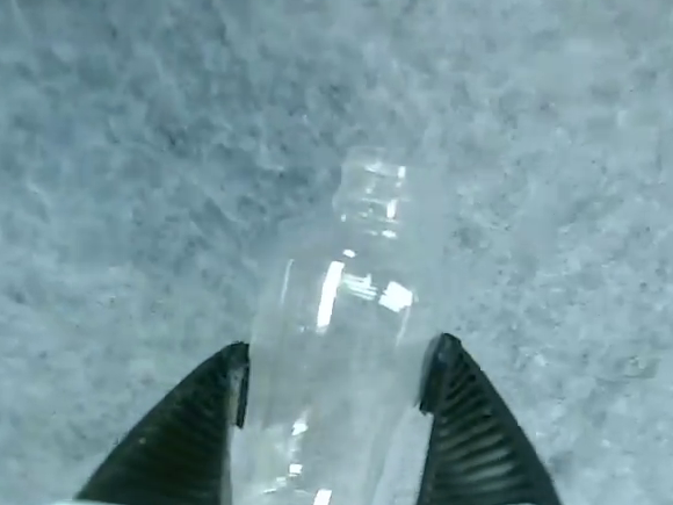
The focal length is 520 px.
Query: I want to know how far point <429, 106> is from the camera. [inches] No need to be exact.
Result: 5 inches.
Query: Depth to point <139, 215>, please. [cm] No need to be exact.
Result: 13 centimeters.
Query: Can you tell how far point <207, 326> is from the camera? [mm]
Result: 141 millimeters.
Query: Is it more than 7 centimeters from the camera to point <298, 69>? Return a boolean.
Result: True
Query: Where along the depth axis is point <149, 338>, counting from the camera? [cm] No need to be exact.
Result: 14 centimeters.
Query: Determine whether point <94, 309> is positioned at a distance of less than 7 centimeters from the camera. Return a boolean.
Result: False
